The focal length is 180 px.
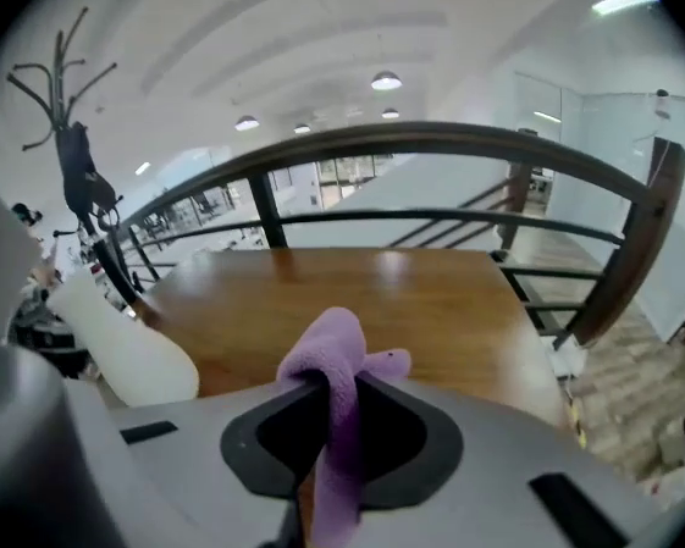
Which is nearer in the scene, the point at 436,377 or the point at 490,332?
the point at 436,377

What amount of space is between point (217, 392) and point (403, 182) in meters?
1.96

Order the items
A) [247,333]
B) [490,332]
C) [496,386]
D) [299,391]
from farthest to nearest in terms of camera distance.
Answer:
[247,333] → [490,332] → [496,386] → [299,391]

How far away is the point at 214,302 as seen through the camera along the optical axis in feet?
1.16

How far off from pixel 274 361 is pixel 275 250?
1.221 feet

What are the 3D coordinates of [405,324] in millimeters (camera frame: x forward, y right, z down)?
(248, 90, 71)

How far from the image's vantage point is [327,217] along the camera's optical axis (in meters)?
0.57

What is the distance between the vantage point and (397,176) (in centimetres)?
165.0

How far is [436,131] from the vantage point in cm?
33.3

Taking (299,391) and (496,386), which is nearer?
(299,391)

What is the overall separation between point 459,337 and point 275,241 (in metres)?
0.61

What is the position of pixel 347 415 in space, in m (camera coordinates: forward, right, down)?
(0.088, 0.003, 0.080)

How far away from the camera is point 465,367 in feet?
0.58

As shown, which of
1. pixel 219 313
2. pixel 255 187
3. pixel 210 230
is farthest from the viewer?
pixel 210 230

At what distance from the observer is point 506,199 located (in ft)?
4.58

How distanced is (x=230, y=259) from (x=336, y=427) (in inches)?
22.84

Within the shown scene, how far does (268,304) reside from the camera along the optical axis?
323 mm

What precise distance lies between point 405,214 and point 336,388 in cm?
51.1

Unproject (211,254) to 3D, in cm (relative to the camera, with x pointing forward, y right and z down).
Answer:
(60.1, -48.4, -7.6)

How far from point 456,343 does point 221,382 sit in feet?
1.03

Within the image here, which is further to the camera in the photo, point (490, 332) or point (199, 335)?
point (199, 335)

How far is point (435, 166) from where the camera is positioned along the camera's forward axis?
1514 mm

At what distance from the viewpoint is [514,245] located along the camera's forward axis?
61.34 inches
